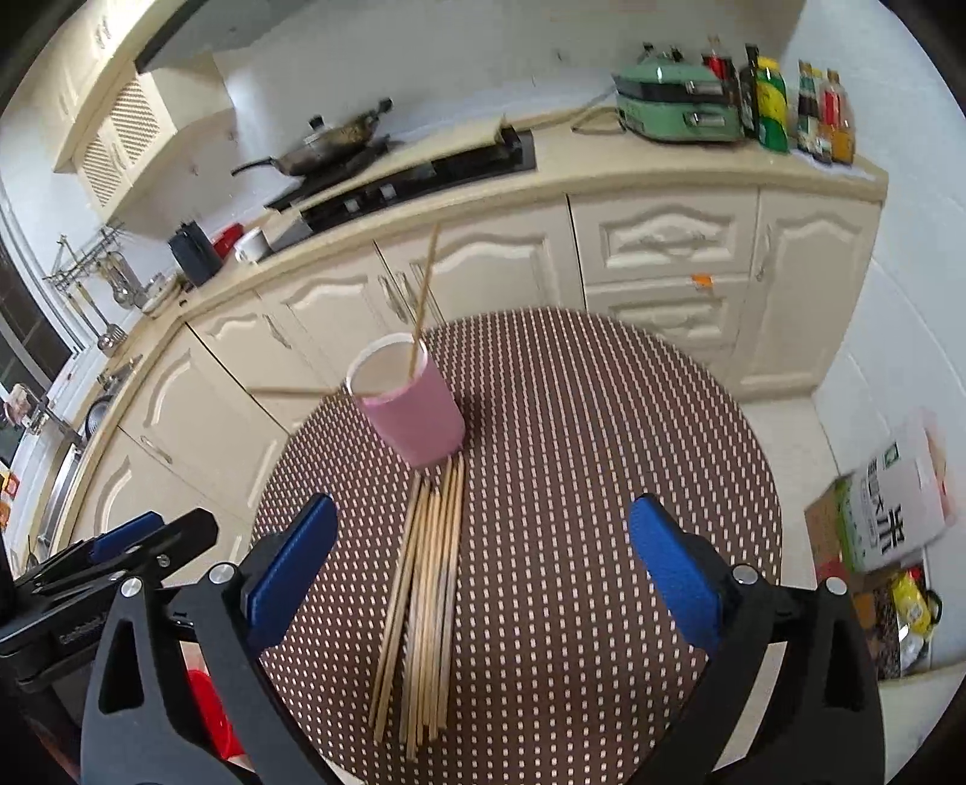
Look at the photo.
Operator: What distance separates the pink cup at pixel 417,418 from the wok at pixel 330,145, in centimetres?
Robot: About 80.1 cm.
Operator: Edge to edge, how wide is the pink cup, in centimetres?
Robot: About 7.4 cm.
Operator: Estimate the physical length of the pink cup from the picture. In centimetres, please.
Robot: About 13.1 cm.
